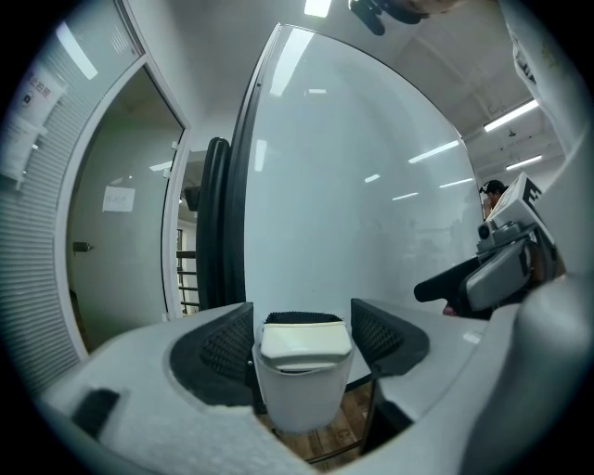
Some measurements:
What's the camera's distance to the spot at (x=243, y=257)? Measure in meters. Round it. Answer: 0.12
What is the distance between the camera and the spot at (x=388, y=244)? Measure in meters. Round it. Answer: 0.17
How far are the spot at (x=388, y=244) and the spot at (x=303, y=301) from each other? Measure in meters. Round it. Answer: 0.13
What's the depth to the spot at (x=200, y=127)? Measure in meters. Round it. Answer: 1.22
